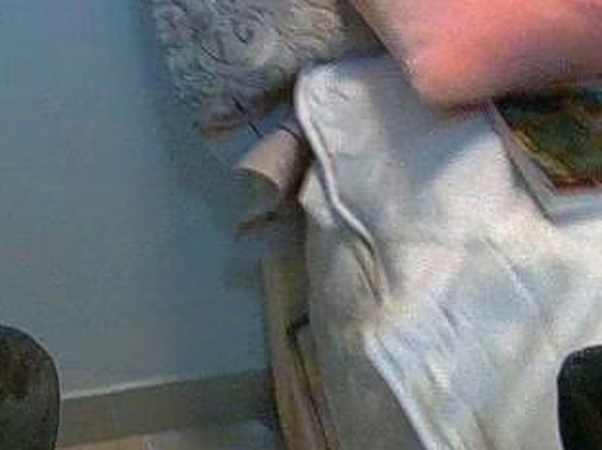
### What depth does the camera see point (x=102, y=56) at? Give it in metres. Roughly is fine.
Approximately 0.86 m

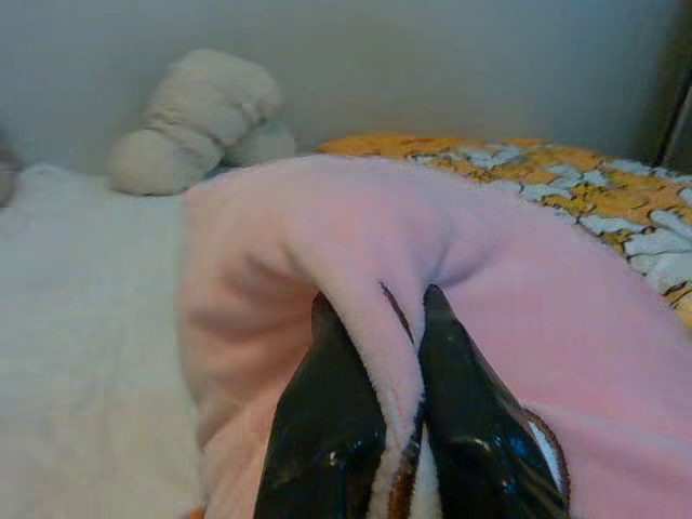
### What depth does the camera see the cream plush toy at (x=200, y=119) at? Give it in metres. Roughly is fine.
Approximately 0.94 m

